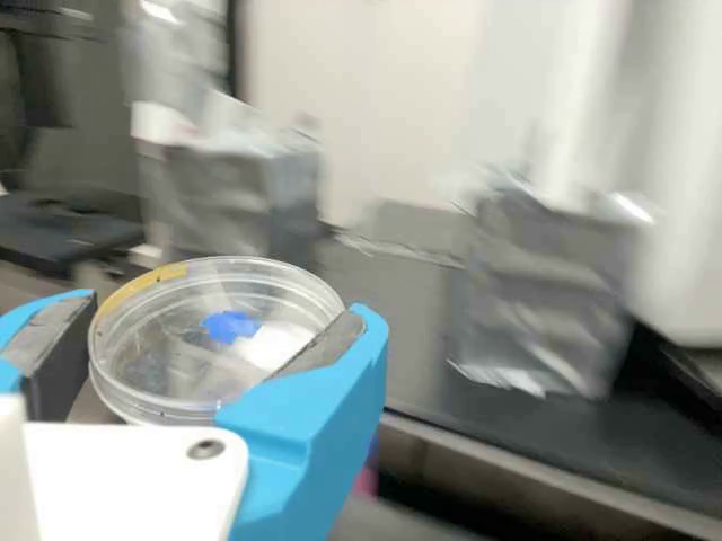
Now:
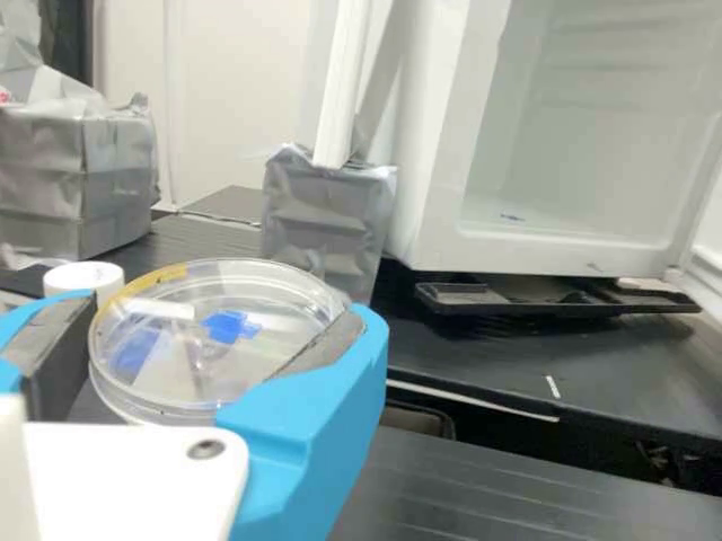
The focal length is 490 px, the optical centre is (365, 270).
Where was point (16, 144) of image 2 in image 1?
[200, 182]
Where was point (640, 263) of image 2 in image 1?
out of view
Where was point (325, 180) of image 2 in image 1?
[555, 223]
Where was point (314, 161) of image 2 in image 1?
[543, 200]
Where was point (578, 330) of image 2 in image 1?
out of view
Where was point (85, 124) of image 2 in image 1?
[274, 162]
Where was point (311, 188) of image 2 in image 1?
[536, 233]
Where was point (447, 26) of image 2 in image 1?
out of view
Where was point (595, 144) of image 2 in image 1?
out of view
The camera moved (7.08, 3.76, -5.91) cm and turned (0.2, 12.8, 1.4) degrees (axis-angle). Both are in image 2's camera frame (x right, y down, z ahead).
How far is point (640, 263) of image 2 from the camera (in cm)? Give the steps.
In image 1: out of view, so can't triangulate
Estimated depth ≈ 50.4 cm
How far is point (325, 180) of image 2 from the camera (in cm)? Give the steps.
In image 1: (555, 223)
Lens distortion: small
Without the rotation = (555, 223) rotated by (-0.2, -12.8, -1.4) degrees = (436, 224)
Shift in x = 436 - 325 = 111 px
Pixels from centre = 436 - 365 = 71 px
Depth = (focal length * move right - pixels from centre * move ahead) / shift = (490 * 7.08 - 71 * (-5.91)) / 111 = (3469.2 - (-419.61)) / 111 = 3888.81 / 111 = 35.0 cm
